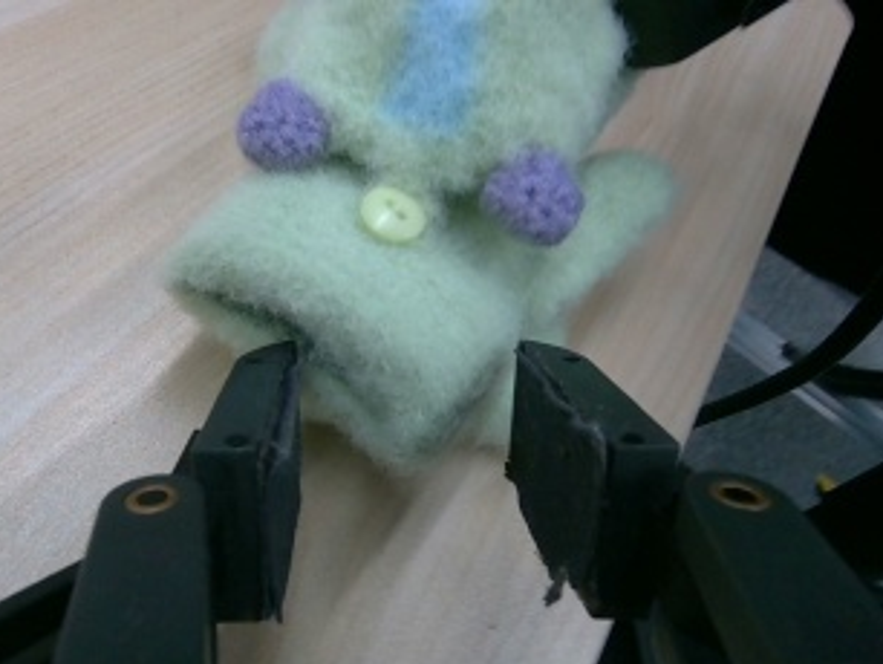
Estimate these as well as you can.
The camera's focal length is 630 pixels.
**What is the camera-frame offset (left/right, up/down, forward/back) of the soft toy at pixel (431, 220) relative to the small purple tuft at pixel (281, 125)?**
right 1.0 inches, down 0.6 inches, forward 0.0 inches

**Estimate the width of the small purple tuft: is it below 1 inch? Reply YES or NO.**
YES

